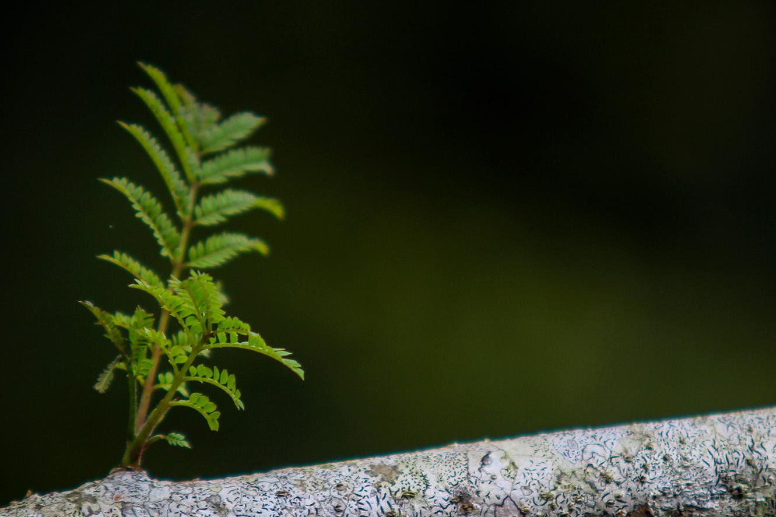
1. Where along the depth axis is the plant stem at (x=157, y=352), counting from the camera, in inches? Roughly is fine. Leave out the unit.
8
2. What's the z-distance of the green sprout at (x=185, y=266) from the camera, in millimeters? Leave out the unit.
220
